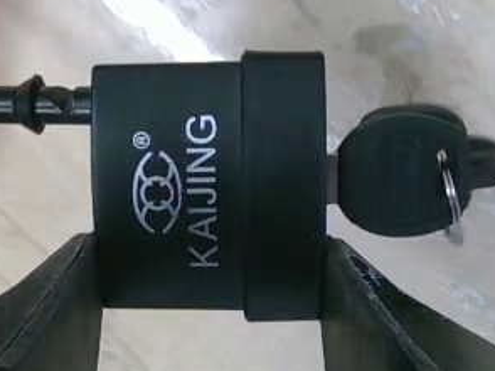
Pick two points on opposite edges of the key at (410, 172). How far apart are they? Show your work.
Physical span ≈ 3.4 cm
Opposite edges: (352, 131), (463, 210)
Span in pixels = √((463 - 352)² + (210 - 131)²) = 136 px
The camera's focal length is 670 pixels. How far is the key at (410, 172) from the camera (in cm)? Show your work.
Distance = focal length · physical span / span in pixels = 670 · 3.4 / 136 = 16.8 cm
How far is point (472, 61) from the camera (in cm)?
21.3
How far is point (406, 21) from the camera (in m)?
0.212
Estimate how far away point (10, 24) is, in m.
0.237
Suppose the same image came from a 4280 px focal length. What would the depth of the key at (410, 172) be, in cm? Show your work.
Distance = focal length · physical span / span in pixels = 4280 · 3.4 / 136 = 107.0 cm
